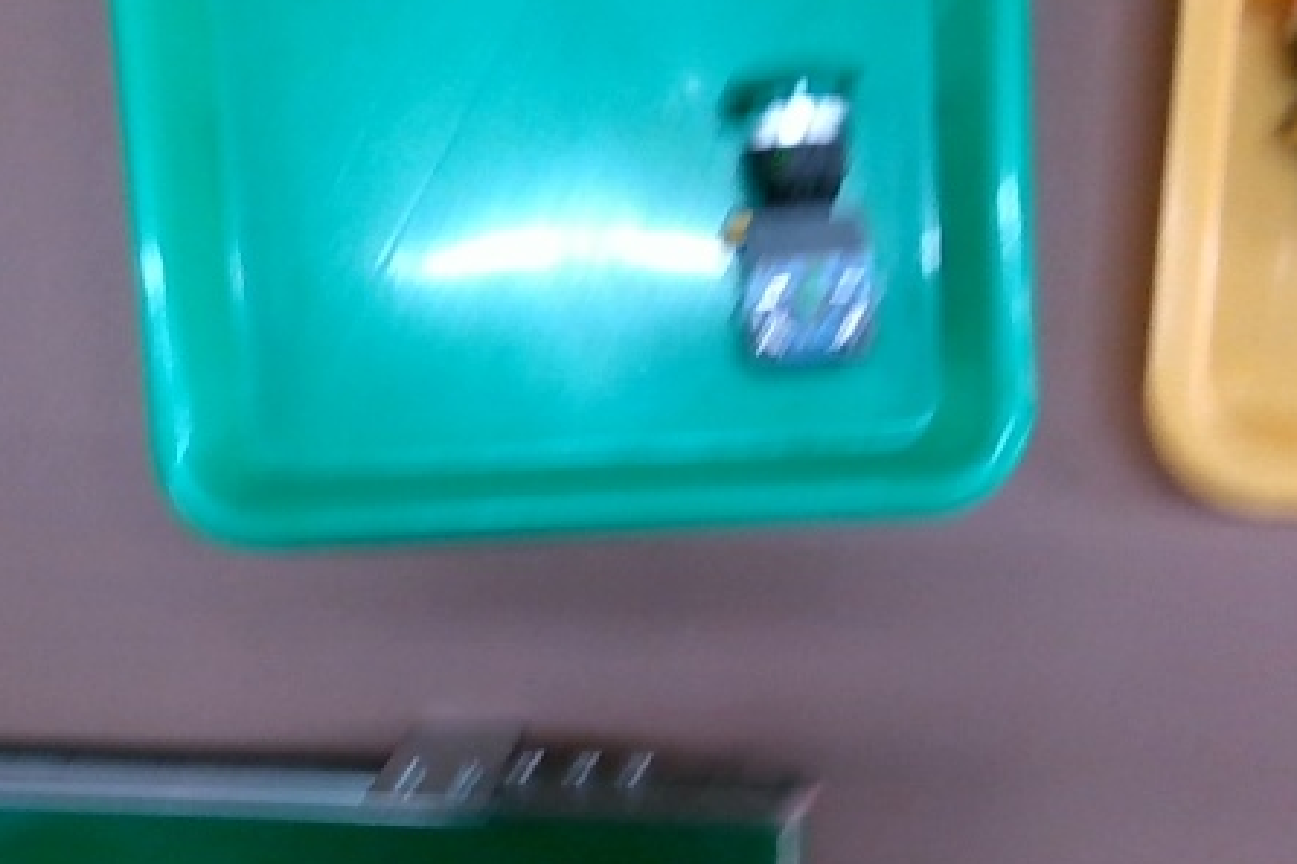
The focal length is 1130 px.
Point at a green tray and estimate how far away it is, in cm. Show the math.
Pixel: (426, 68)
Edge pixels: (132, 190), (1027, 176)
Apparent size = √((1027 - 132)² + (190 - 176)²) = 895 px
Physical size ≈ 25.1 cm
Distance from the camera = focal length · physical size / apparent size = 1130 · 25.1 / 895 = 31.7 cm
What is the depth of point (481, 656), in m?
0.356
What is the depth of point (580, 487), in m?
0.331
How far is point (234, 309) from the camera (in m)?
0.344
